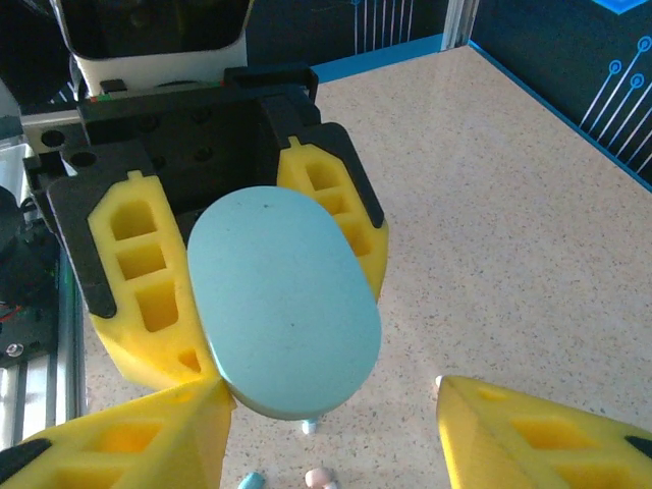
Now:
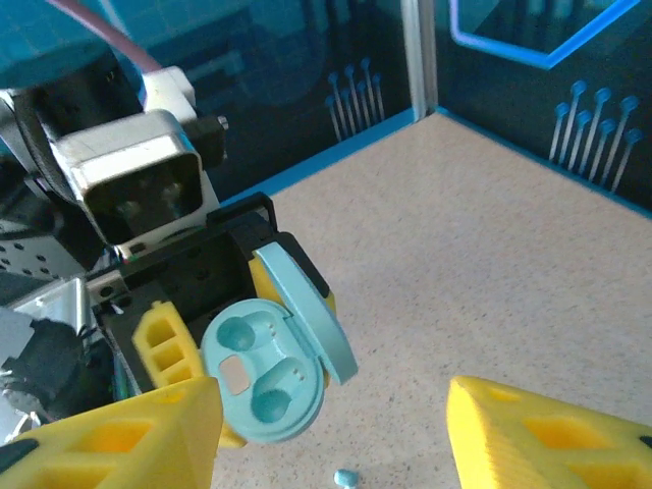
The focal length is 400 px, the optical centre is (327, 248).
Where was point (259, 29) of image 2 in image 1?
out of view
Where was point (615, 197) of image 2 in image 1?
[638, 178]
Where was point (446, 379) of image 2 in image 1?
[430, 332]
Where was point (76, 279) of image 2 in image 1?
[26, 144]
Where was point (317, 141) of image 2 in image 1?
[331, 46]
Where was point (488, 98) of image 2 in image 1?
[532, 39]
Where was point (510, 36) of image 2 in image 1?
out of view
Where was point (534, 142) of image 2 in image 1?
[569, 100]
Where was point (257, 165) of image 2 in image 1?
[258, 58]
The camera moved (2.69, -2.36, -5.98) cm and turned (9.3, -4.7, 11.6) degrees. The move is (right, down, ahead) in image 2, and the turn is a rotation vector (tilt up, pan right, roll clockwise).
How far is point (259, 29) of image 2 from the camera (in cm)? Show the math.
In image 1: out of view, so can't triangulate
Depth ≈ 66.6 cm
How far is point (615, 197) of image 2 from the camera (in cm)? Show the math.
In image 1: (638, 178)
Lens distortion: small
Without the rotation = (638, 178) rotated by (-9.3, 4.7, -11.6) degrees = (669, 174)
Disparity in x = 669 − 615 = 54 px
Pixels from centre = 669 − 327 = 342 px
Depth = (focal length × move right − pixels from centre × move ahead) / disparity = (400 × 2.69 − 342 × (-5.98)) / 54 = (1076 − (-2045.16)) / 54 = 3121.16 / 54 = 57.8 cm
